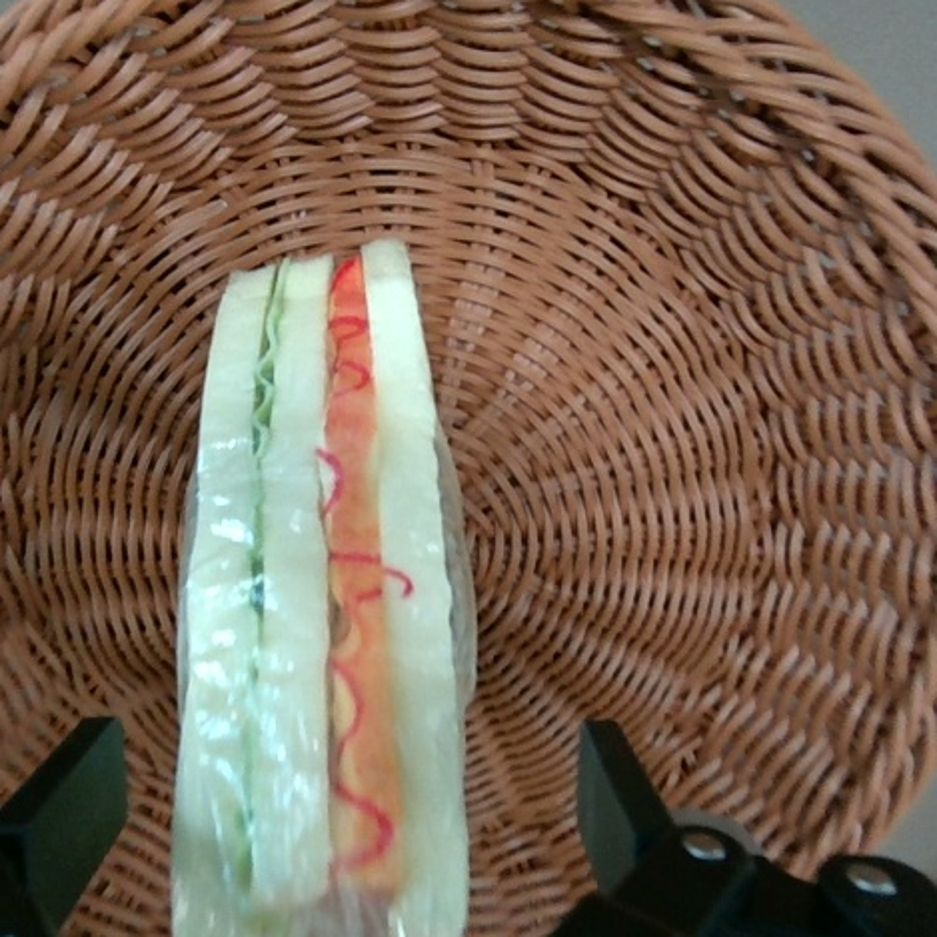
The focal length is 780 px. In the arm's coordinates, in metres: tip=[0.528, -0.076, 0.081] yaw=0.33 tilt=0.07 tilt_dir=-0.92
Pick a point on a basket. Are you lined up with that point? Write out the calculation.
Basket: at (730, 452)
Where the gripper would land: (357, 731)
Error right in the picture ≈ 0.106 m
Error up in the picture ≈ 0.045 m
Picture right, in the arm's axes = (cos(yaw), sin(yaw)) = (cos(0.33), sin(0.33)) = (0.946, 0.324)
Picture up, in the arm's axes = (-sin(yaw), cos(yaw)) = (-0.324, 0.946)
Move = error right × picture right + error up × picture up = 0.106 × (0.946, 0.324) + 0.045 × (-0.324, 0.946) = (0.086, 0.077) m
Target = tip + move = (0.528, -0.076) + (0.086, 0.077) = (0.614, 0.001) m
Distance to move = √(0.086² + 0.077²) = 0.115 m
Lined up (within 0.02 m)? 0.115 ≥ 0.02, so no
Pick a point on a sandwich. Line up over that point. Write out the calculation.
Sandwich: at (326, 616)
Where the gripper would land: (357, 731)
Error right in the picture ≈ -0.004 m
Error up in the picture ≈ 0.033 m
Picture right, in the arm's axes = (cos(yaw), sin(yaw)) = (cos(0.33), sin(0.33)) = (0.946, 0.324)
Picture up, in the arm's axes = (-sin(yaw), cos(yaw)) = (-0.324, 0.946)
Move = error right × picture right + error up × picture up = -0.004 × (0.946, 0.324) + 0.033 × (-0.324, 0.946) = (-0.014, 0.030) m
Target = tip + move = (0.528, -0.076) + (-0.014, 0.030) = (0.514, -0.046) m
Distance to move = √((-0.014)² + 0.030²) = 0.033 m
Lined up before moving (within 0.02 m)? 0.033 ≥ 0.02, so no
